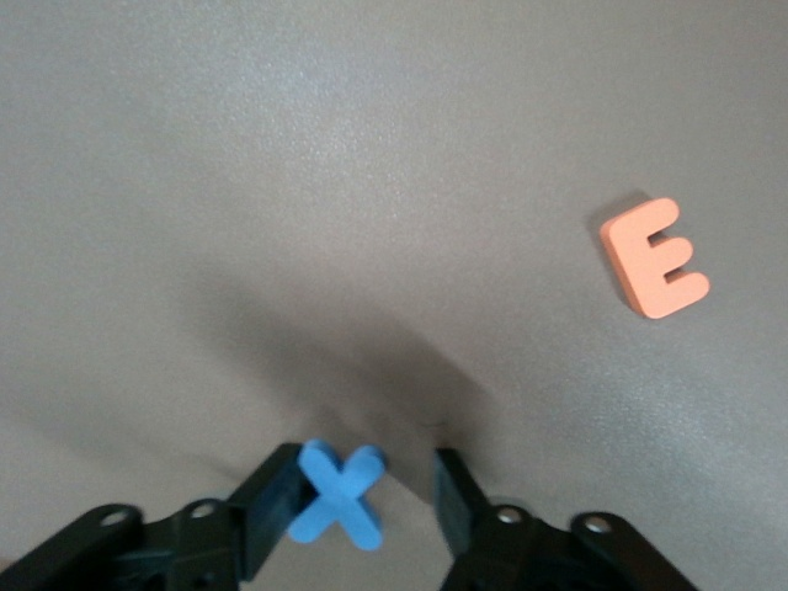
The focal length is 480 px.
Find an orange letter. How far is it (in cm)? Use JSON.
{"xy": [658, 288], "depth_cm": 13.6}
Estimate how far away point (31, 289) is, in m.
0.15
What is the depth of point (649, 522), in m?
0.15
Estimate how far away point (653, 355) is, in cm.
14.7
